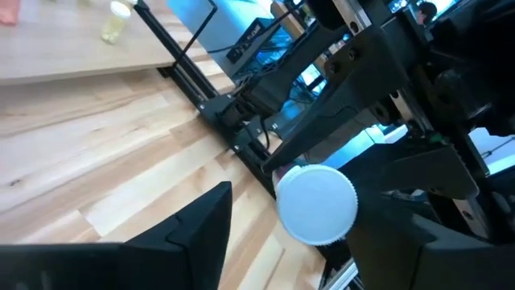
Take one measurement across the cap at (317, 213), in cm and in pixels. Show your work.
Physical size ≈ 2.5 cm
Opposite edges: (313, 165), (321, 244)
Apparent size = sqrt((321 - 313)^2 + (244 - 165)^2) = 79 px
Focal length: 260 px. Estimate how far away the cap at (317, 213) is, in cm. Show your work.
Depth = focal length * physical size / apparent size = 260 * 2.5 / 79 = 8.2 cm
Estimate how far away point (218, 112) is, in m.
0.543
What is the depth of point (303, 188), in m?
0.082
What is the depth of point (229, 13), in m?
3.185
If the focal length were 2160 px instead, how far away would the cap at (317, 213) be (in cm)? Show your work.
Depth = focal length * physical size / apparent size = 2160 * 2.5 / 79 = 68.4 cm
